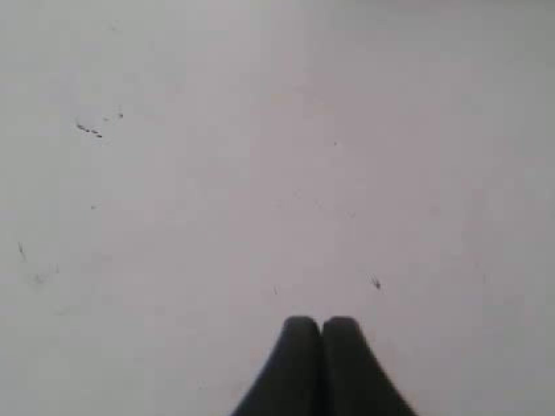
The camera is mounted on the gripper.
(1) am i right that the point at (395, 99) is further from camera than the point at (70, 371)
[1] Yes [2] No
Solution: 1
(2) am i right that the point at (264, 259) is further from camera than the point at (200, 408)
[1] Yes [2] No
Solution: 1
(3) am i right that the point at (230, 36) is further from camera than the point at (241, 345)
[1] No [2] Yes
Solution: 2
(4) Tell me how far into the scene the point at (423, 1) sits, measured from the camera.
[1] 39.4 cm [2] 8.3 cm [3] 3.8 cm [4] 18.1 cm
Solution: 1
(5) Estimate the true distance between the point at (423, 1) and the point at (264, 259).
[1] 100.1 cm [2] 22.2 cm [3] 10.5 cm [4] 47.2 cm
Solution: 2
